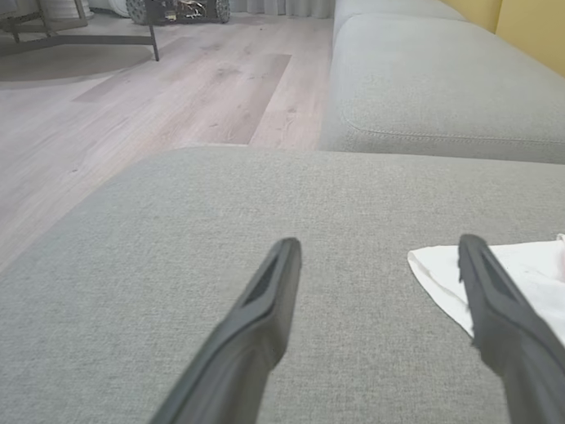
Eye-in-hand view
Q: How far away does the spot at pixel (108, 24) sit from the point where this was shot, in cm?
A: 305.8 cm, roughly.
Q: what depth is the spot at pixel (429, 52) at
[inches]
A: Approximately 34.7 in.
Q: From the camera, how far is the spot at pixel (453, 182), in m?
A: It's about 0.378 m away.
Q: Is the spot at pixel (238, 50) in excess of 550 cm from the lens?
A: No.
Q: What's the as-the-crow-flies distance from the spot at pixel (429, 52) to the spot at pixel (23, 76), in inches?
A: roughly 72.4 in
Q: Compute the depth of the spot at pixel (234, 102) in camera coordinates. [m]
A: Depth: 1.696 m.
